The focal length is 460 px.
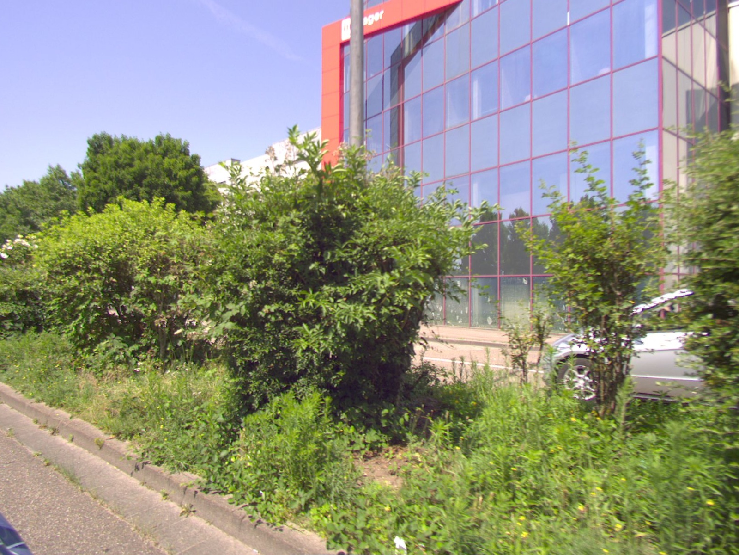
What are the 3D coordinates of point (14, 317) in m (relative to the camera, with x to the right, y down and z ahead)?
(-7.08, 0.77, 8.79)

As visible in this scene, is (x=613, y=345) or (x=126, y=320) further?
(x=126, y=320)

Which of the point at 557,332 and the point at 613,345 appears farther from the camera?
the point at 557,332

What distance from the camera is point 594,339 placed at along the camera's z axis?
3.44 meters

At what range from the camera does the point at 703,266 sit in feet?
8.53

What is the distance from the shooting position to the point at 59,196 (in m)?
45.0

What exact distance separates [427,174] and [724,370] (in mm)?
1878

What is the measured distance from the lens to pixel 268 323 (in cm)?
735

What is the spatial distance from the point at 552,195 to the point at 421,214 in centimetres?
93

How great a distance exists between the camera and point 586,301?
354 centimetres

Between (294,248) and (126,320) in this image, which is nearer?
(294,248)

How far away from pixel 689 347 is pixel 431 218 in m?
1.59

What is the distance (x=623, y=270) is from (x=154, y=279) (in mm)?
5207

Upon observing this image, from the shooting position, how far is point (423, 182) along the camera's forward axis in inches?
122

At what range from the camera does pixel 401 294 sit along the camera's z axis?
10.5 feet

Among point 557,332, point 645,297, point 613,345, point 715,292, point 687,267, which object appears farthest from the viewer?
point 557,332

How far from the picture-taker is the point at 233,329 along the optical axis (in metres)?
6.62

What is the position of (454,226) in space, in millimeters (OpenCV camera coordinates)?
(606, -357, 3348)

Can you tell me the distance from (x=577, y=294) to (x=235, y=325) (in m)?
4.61

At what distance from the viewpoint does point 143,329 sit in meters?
6.15

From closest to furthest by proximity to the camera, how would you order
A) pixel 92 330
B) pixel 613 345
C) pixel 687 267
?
pixel 687 267
pixel 613 345
pixel 92 330

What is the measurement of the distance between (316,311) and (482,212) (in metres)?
1.36

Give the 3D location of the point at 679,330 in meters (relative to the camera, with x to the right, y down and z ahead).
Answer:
(1.61, 0.27, 2.49)
